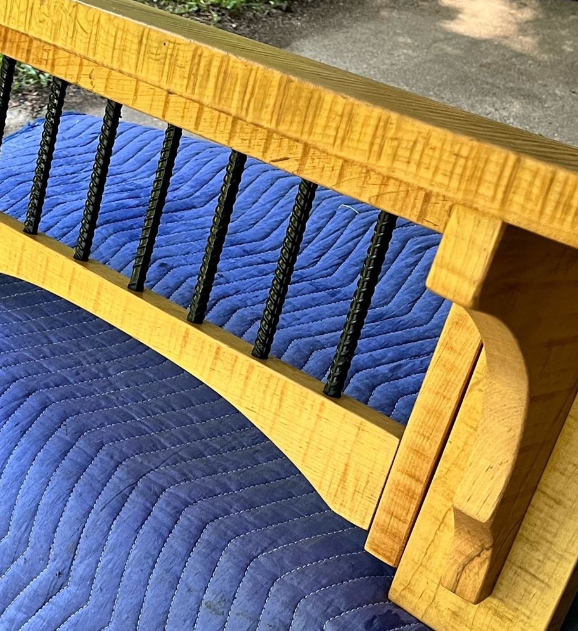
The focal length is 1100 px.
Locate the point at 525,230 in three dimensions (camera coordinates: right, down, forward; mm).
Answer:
(160, -57, 765)

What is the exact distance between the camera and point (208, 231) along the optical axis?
174cm

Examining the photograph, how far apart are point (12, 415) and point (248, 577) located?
37cm

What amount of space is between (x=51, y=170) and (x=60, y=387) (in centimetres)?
62

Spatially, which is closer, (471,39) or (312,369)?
(312,369)

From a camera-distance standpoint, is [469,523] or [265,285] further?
[265,285]

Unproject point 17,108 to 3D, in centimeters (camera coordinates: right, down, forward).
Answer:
(-91, -70, 369)

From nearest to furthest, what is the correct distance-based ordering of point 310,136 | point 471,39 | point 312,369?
point 310,136 < point 312,369 < point 471,39

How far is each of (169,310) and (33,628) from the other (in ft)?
1.27

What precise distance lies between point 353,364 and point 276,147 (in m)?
0.50

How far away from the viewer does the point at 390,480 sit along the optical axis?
1038 millimetres

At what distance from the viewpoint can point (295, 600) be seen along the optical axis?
1.08m

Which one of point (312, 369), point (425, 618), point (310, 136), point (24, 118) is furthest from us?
point (24, 118)

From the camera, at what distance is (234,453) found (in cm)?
127

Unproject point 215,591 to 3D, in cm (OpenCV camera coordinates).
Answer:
(-8, 28, 111)

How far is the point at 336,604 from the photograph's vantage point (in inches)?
42.1

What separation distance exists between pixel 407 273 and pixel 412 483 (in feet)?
2.32

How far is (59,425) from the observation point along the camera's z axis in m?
1.26

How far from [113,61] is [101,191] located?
32 centimetres

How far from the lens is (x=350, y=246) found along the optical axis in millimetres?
1752

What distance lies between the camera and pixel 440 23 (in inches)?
185

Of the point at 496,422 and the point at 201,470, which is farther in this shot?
the point at 201,470

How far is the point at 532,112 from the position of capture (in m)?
4.06
